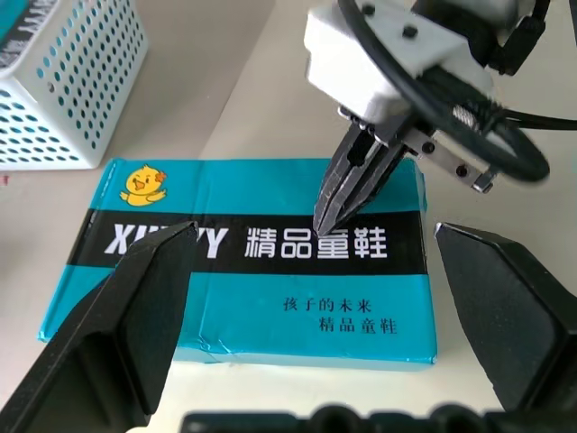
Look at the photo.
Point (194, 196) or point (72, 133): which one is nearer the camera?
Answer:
point (194, 196)
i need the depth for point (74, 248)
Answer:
23 cm
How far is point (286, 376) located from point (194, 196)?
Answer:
13 cm
